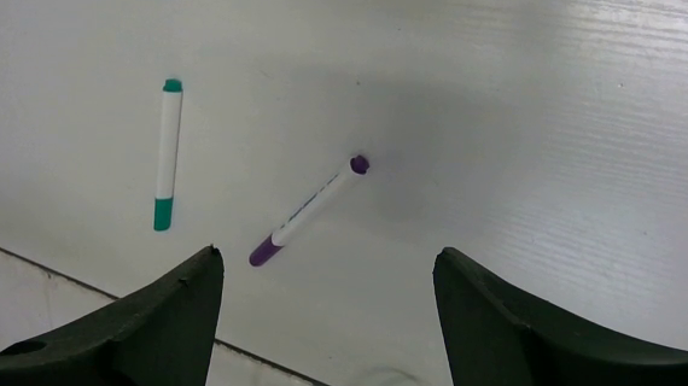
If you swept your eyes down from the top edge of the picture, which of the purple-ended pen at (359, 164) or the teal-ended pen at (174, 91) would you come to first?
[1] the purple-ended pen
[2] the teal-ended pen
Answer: 2
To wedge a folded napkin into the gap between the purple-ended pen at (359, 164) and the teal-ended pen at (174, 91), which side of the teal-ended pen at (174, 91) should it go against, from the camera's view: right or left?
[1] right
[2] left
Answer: 1
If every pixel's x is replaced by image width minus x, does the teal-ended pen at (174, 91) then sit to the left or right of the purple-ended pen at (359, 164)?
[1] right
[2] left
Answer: 1
